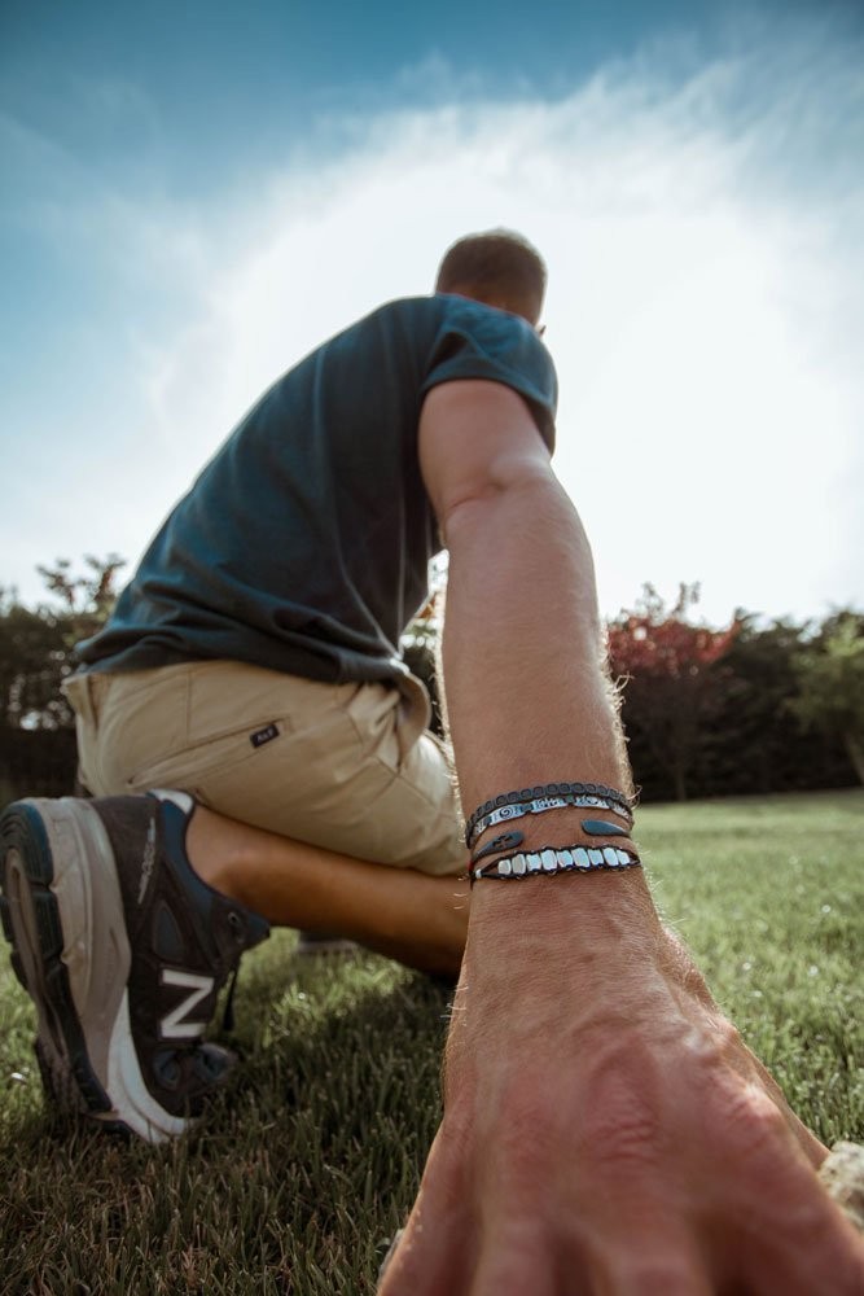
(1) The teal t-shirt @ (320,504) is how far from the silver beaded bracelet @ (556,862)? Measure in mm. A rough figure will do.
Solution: about 553 mm
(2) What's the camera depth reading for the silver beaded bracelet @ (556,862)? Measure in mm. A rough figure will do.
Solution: about 373 mm
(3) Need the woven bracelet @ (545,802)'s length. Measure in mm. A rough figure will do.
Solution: about 73 mm
